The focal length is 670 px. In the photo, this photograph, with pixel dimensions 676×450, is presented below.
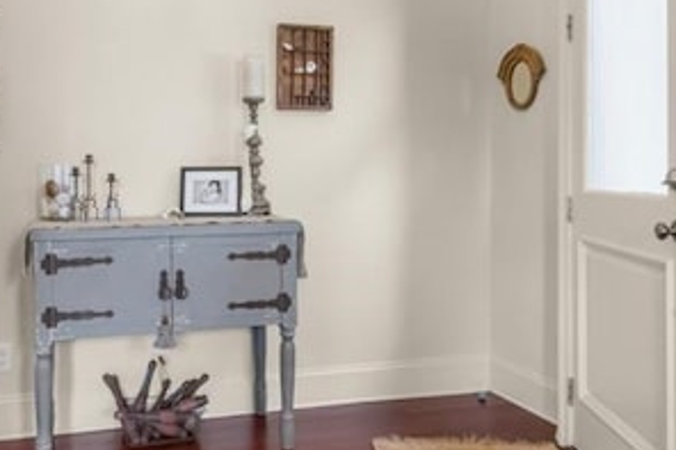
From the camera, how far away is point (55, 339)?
7.66 ft

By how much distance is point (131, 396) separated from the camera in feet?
9.45

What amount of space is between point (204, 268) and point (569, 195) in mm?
1474

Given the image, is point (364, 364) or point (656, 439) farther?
point (364, 364)

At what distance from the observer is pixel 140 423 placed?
2680 millimetres

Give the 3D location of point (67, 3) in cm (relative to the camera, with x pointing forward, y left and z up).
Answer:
(263, 114, 94)

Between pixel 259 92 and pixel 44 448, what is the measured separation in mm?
1659

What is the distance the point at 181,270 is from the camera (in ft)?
8.34

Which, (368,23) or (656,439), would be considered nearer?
(656,439)

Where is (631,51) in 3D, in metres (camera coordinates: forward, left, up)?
(2.49, -0.98, 0.60)

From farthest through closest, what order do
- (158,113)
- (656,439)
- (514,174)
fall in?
(514,174)
(158,113)
(656,439)

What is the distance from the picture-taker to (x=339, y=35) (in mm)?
3201

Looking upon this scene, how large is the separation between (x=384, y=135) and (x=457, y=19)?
27.9 inches

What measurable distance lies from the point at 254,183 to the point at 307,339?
2.65 ft

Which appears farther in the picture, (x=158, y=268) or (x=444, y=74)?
(x=444, y=74)

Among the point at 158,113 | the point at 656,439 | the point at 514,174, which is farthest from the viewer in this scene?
the point at 514,174

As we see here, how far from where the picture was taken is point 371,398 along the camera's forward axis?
3.38m

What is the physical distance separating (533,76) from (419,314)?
4.06 feet

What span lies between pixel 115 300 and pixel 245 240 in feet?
1.83

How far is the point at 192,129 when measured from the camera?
2907 millimetres

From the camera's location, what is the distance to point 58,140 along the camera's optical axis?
266cm

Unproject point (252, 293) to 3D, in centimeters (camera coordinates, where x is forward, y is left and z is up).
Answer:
(269, 36, -27)

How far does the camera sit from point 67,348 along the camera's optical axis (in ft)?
9.02
